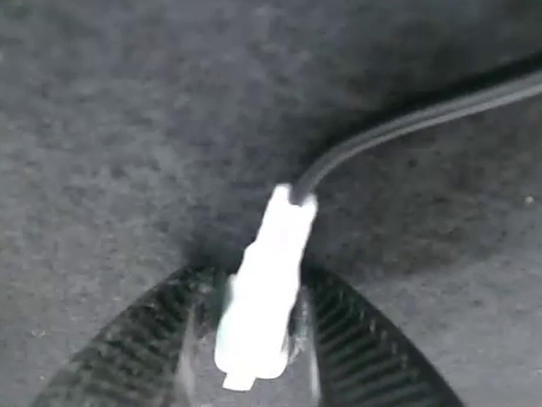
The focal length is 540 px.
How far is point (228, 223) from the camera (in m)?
0.110
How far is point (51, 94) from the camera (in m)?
0.081
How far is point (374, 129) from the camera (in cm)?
8.5
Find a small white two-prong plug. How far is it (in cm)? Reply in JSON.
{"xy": [261, 294], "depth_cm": 11.5}
